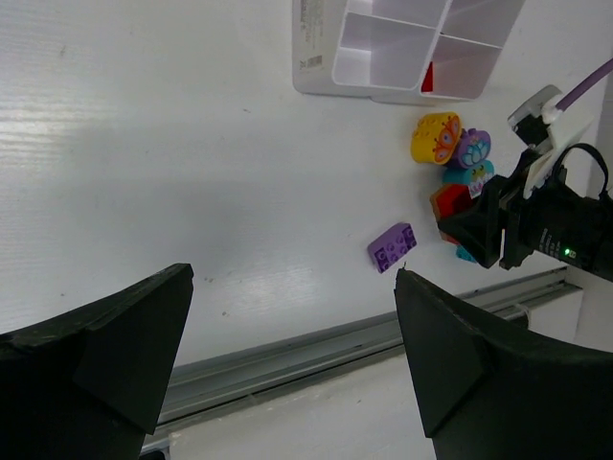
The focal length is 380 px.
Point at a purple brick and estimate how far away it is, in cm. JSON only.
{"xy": [397, 241], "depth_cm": 44.3}
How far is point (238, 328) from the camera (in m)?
0.38
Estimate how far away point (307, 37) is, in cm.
32.2
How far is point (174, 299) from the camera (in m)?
0.13
